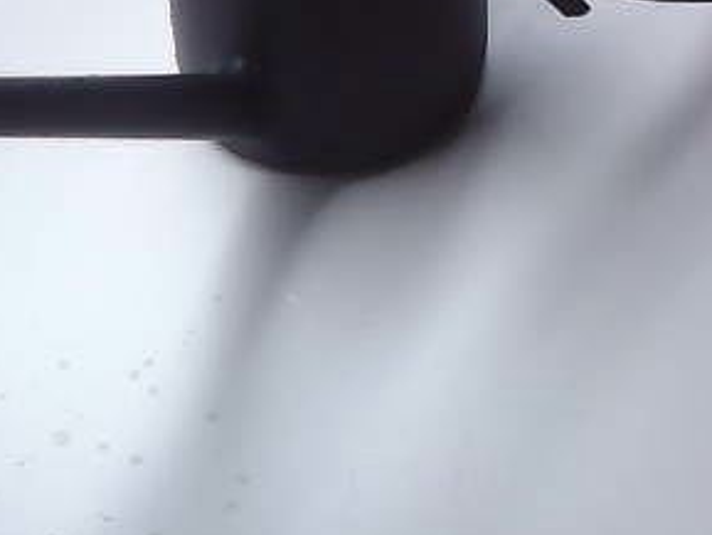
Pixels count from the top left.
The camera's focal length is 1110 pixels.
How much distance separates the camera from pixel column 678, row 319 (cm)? 43.4cm.
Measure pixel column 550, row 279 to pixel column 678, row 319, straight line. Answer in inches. 2.0in.
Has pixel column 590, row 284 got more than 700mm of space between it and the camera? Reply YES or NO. NO.
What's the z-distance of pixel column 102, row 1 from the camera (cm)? 53.9cm.
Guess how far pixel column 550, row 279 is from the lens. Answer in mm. 445mm.
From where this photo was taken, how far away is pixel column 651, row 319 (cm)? 43.4cm.
